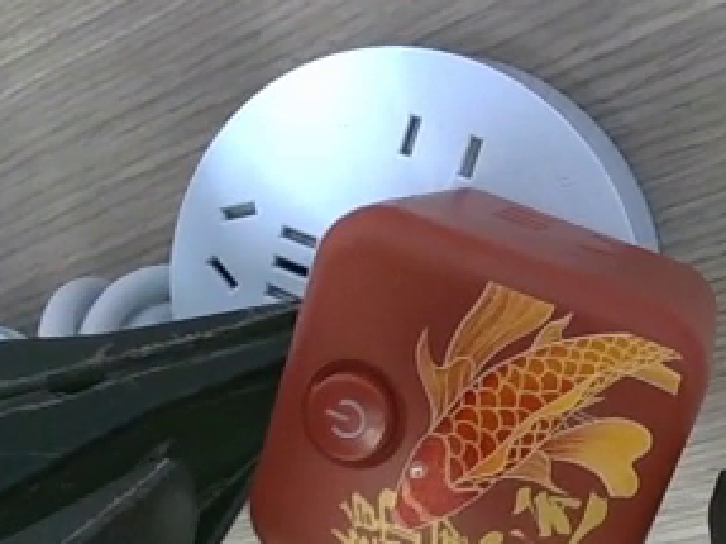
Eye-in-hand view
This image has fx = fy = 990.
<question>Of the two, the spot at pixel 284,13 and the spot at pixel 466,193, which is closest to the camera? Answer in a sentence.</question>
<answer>It's the spot at pixel 466,193.</answer>
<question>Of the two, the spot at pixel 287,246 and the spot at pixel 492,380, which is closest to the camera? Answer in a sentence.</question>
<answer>It's the spot at pixel 492,380.</answer>
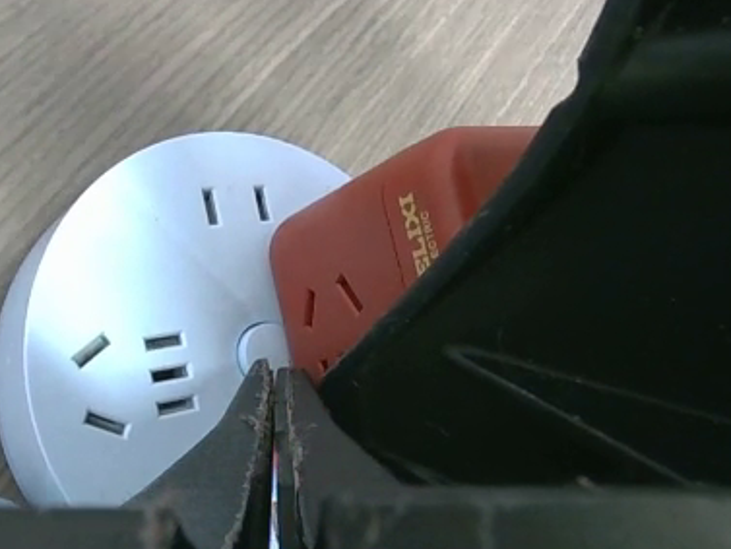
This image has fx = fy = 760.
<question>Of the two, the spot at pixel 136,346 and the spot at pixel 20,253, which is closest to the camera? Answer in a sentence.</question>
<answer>It's the spot at pixel 136,346.</answer>
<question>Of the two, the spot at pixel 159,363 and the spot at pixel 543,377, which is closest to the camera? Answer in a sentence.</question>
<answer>It's the spot at pixel 543,377.</answer>
